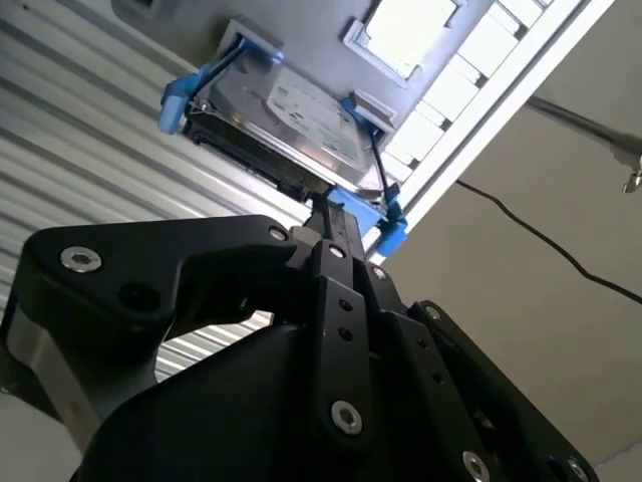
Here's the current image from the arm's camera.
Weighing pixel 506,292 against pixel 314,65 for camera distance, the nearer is pixel 314,65.
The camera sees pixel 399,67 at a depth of 28 cm.
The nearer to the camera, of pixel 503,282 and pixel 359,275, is pixel 359,275.
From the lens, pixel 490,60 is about 29 cm away.
